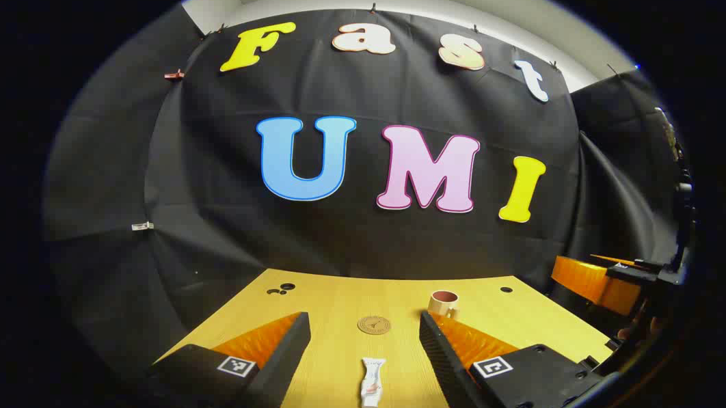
Looking through the camera, the beige cup near (443, 303) is about 0.468 meters away.
In camera coordinates, the round brown coaster near (374, 324) has a depth of 0.504 meters.
As far as I can tell, the wooden desktop near (333, 303) is 0.607 meters from the camera.
From where the picture was taken, the point at (305, 130) is about 0.667 meters away.
Measured from the camera, the white toothpaste tube near (372, 382) is 0.282 meters away.
Comparing the point at (495, 199) and the point at (256, 316), the more distant object is the point at (495, 199).
The real-world distance between the wooden desktop near (333, 303) and the beige cup near (443, 303) is approximately 0.333 meters.
From where the picture was taken, the point at (245, 255) is about 0.767 meters away.
